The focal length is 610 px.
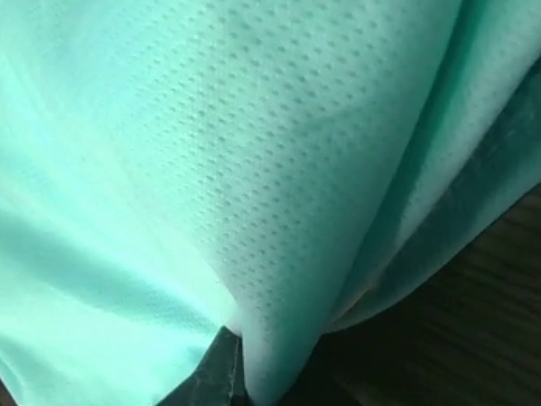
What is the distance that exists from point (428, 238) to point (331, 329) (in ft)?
0.095

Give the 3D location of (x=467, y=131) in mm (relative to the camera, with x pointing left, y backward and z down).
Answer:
(-28, -89, -10)

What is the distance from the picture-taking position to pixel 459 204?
0.100 meters

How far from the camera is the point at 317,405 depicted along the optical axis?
90 mm

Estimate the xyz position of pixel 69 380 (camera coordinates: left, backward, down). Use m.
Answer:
(0.068, -0.202, 0.060)

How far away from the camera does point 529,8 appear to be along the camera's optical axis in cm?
7.9

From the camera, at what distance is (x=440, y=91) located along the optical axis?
0.090 metres

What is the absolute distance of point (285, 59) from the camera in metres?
0.088

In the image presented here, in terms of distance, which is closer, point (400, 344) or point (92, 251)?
point (400, 344)

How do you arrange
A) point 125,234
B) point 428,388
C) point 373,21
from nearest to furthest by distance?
point 373,21 < point 428,388 < point 125,234

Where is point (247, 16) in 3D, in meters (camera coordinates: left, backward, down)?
(0.003, -0.088, -0.026)

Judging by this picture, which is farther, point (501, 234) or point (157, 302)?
point (157, 302)

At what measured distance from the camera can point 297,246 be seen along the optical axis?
9.5 cm

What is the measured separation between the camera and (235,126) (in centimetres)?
9.4

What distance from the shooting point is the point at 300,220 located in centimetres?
9.3

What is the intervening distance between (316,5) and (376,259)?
4.2cm

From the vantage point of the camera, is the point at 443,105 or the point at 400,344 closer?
the point at 443,105

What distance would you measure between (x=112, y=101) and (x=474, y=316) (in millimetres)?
76

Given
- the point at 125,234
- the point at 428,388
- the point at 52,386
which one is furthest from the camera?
the point at 52,386

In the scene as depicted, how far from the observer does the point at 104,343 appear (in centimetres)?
17.7

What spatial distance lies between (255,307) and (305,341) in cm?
1.2

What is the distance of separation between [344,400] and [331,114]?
4.3 centimetres
